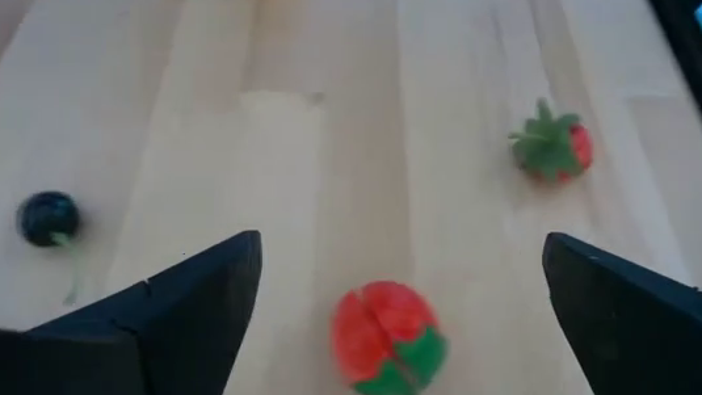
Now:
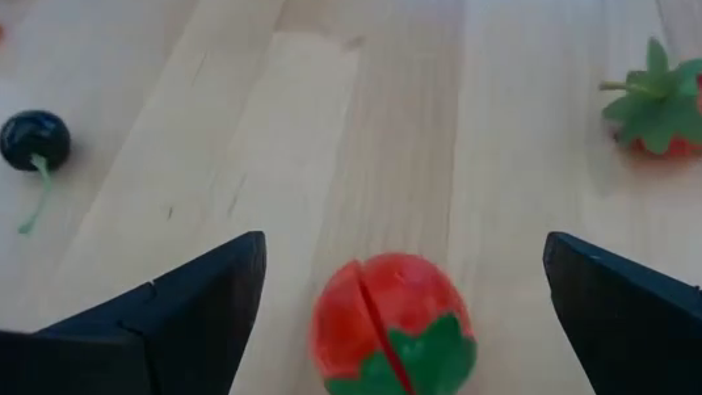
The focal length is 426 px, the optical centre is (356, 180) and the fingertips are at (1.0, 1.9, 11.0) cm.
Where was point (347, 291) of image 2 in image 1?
[356, 317]
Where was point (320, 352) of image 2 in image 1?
[342, 360]
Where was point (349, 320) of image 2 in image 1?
[362, 338]
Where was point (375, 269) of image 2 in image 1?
[373, 297]
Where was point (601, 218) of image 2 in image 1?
[517, 229]
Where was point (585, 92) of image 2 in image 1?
[494, 133]
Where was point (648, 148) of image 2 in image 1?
[543, 177]
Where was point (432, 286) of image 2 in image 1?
[416, 306]
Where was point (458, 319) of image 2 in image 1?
[435, 324]
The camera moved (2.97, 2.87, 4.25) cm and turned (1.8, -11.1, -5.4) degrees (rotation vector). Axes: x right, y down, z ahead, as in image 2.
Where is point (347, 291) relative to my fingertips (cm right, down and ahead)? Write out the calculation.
In image 1: (356, 317)
Lens distortion: small
Corrected for the turn = (356, 317) rotated by (-1.8, 11.1, 5.4) degrees = (426, 338)
Disparity in x = 426 - 347 = 79 px
Pixels from centre = 426 - 356 = 70 px
Depth = (focal length · move right - pixels from centre · move ahead) / disparity = (426 · 2.97 - 70 · 4.25) / 79 = (1265.22 - 297.5) / 79 = 967.72 / 79 = 12.2 cm
Right of the camera = (x - centre x) · depth / focal length = (347 - 356) · 12.2 / 426 = -0.3 cm
Down from the camera = (y - centre y) · depth / focal length = (291 - 180) · 12.2 / 426 = 3.2 cm
Offset = (right, down, depth) - fingertips = (-0.3, 3.2, 12.2) - (1.0, 1.9, 11.0) = (-1.3, 1.3, 1.2) cm
Would the fingertips close on that exact spot? maybe
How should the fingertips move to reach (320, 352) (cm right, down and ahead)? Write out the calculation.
In image 1: (342, 360)
Lens distortion: small
Corrected for the turn = (342, 360) rotated by (-1.8, 11.1, 5.4) degrees = (407, 379)
Disparity in x = 407 - 320 = 87 px
Pixels from centre = 407 - 356 = 51 px
Depth = (focal length · move right - pixels from centre · move ahead) / disparity = (426 · 2.97 - 51 · 4.25) / 87 = (1265.22 - 216.75) / 87 = 1048.47 / 87 = 12.1 cm
Right of the camera = (x - centre x) · depth / focal length = (320 - 356) · 12.1 / 426 = -1.0 cm
Down from the camera = (y - centre y) · depth / focal length = (352 - 180) · 12.1 / 426 = 4.9 cm
Offset = (right, down, depth) - fingertips = (-1.0, 4.9, 12.1) - (1.0, 1.9, 11.0) = (-2.0, 3.0, 1.1) cm
Would the fingertips close on that exact spot? no
